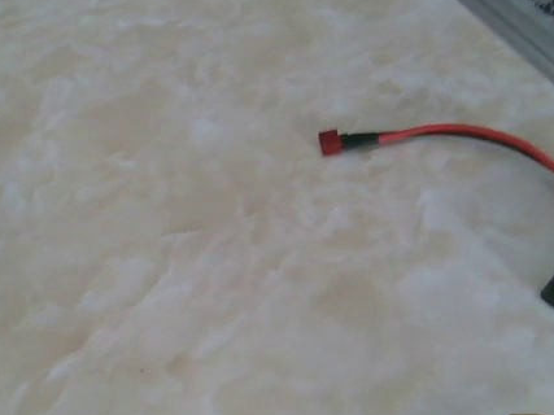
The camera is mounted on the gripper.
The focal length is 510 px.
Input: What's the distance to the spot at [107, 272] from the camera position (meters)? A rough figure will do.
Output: 0.25 meters.
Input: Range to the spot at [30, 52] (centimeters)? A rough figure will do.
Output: 34 centimeters.
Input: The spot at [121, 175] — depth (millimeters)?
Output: 280 millimeters.
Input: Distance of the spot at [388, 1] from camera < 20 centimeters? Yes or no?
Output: No.
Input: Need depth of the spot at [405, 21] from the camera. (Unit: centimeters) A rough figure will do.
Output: 34 centimeters.
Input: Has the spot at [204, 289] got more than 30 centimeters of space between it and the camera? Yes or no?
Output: No.
